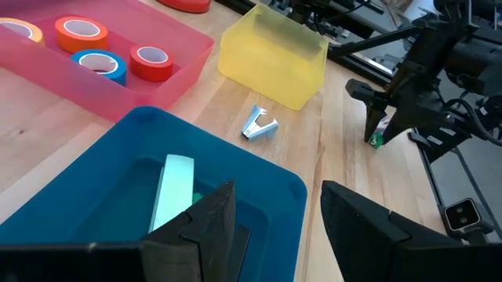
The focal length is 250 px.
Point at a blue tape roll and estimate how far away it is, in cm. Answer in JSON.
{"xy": [100, 61], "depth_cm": 33.5}
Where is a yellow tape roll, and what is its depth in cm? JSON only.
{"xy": [16, 23], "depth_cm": 31.5}
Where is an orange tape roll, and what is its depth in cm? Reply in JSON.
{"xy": [81, 32], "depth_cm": 36.7}
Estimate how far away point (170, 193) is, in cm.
21.8
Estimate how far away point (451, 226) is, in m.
0.387
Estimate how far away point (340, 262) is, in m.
0.086
